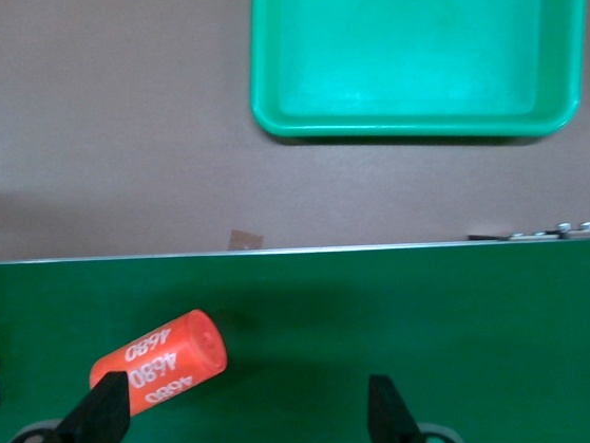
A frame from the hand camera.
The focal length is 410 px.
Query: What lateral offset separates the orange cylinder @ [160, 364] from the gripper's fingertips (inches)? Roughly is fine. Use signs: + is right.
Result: -2
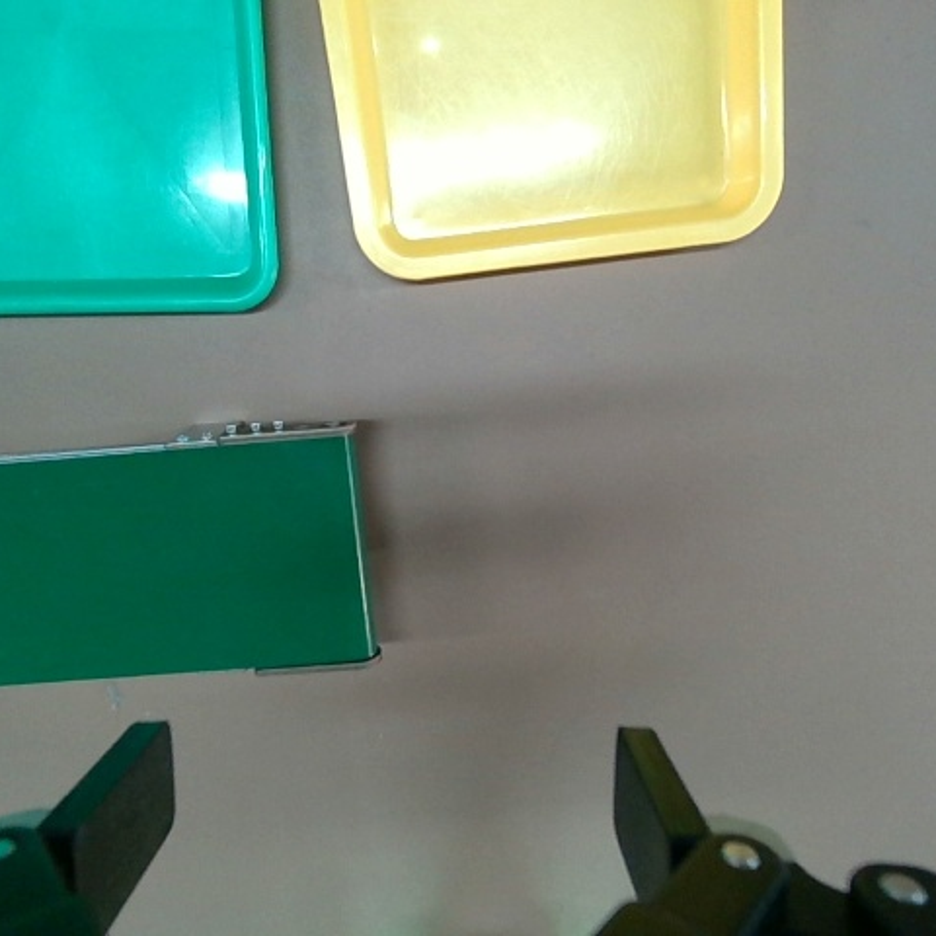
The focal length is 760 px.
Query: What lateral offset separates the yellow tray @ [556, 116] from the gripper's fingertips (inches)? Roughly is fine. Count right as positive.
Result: 3
